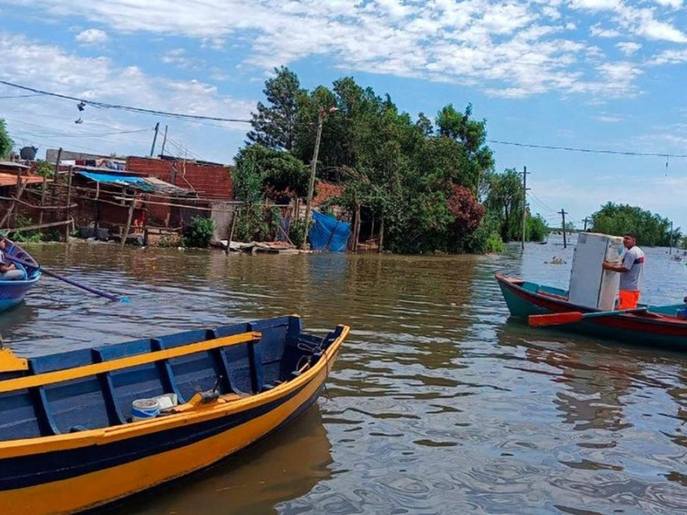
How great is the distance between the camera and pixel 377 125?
38.9 metres

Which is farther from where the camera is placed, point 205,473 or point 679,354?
point 679,354

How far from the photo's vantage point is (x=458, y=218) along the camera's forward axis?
40.6m

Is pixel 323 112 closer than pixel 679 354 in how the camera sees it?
No

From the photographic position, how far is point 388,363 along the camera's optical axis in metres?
10.1

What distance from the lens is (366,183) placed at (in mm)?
36443

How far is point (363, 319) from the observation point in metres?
13.9

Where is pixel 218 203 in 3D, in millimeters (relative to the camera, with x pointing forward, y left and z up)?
(29319, 5245, 2278)

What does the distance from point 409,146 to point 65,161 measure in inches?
751

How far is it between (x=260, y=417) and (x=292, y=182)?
96.0ft

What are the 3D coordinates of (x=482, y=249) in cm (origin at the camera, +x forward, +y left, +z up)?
(4548, -899, 52)

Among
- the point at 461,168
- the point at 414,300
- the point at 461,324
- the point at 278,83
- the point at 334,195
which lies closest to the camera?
the point at 461,324

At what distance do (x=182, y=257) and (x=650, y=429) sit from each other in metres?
19.0

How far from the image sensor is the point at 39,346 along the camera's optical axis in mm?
9816

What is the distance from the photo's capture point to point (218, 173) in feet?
104

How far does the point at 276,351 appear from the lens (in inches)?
313

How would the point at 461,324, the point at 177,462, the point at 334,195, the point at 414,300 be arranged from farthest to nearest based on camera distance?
the point at 334,195
the point at 414,300
the point at 461,324
the point at 177,462

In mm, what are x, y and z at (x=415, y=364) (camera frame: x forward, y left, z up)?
(10208, -1043, -1557)

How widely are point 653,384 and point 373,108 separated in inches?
1321

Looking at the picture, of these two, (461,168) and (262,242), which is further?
(461,168)

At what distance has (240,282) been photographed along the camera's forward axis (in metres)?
18.4

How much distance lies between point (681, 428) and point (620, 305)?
18.3 feet

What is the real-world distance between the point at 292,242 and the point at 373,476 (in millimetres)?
26044
